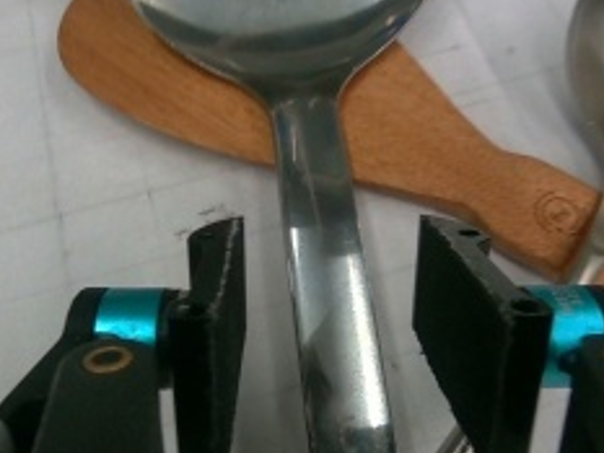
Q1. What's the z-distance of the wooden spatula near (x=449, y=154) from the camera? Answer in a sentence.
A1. It's roughly 142 millimeters from the lens.

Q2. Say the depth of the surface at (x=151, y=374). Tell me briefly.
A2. Around 64 millimeters.

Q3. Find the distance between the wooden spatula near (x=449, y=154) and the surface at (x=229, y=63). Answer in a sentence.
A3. That's roughly 61 millimeters.

